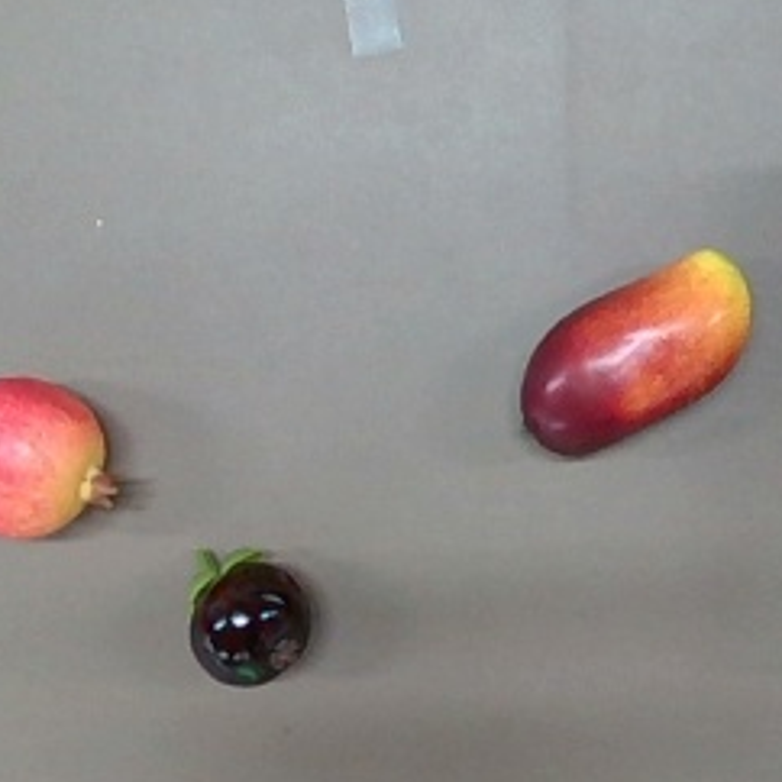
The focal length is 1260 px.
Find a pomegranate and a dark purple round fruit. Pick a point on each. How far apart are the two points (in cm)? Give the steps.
Pomegranate: at (17, 457), depth ≈ 56.9 cm
Dark purple round fruit: at (247, 618), depth ≈ 58.7 cm
Difference across the image ≈ 12.7 cm
Depth difference = 58.7 - 56.9 = 1.8 cm
Distance = sqrt(difference across the image^2 + depth difference^2) = sqrt(12.7^2 + 1.8^2) = 12.8 cm
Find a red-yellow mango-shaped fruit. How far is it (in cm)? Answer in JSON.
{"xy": [638, 347], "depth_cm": 56.3}
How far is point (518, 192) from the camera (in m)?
0.61
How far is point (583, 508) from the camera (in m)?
0.63
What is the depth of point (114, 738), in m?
0.66
